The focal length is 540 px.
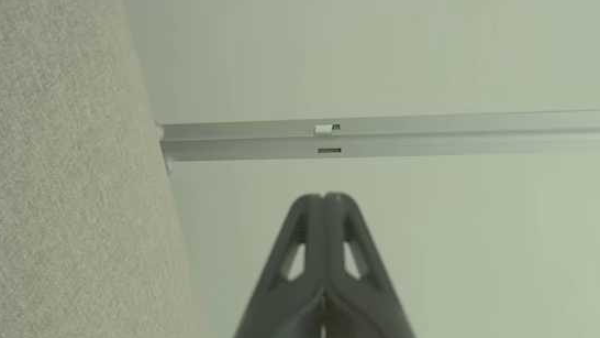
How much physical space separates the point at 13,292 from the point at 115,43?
16.5cm

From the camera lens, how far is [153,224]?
366mm

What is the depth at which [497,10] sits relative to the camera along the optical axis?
59.8 cm

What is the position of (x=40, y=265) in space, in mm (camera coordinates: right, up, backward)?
(-112, -42, -233)

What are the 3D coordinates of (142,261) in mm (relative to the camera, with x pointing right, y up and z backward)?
(-100, -59, -343)

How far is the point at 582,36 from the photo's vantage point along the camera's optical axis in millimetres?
600

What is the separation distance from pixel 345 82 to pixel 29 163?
1.600 ft

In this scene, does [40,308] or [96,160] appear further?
[96,160]

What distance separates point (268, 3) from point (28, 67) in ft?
1.420

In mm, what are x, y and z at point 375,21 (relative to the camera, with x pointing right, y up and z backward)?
(88, 169, -625)

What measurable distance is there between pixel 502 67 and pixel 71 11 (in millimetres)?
507

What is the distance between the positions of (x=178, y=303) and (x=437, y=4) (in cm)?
42.5

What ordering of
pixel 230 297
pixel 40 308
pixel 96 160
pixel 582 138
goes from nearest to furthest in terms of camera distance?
pixel 40 308
pixel 96 160
pixel 582 138
pixel 230 297

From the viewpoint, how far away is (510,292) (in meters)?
0.837

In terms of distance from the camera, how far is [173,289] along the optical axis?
39.8cm

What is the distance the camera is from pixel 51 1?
0.253m

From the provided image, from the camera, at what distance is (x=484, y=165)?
72.3 cm

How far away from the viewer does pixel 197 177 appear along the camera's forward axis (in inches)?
31.51

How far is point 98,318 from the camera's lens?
11.11 inches

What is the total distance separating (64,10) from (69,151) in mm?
69

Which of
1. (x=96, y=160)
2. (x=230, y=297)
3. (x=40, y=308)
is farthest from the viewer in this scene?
(x=230, y=297)

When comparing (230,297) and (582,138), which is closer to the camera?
(582,138)
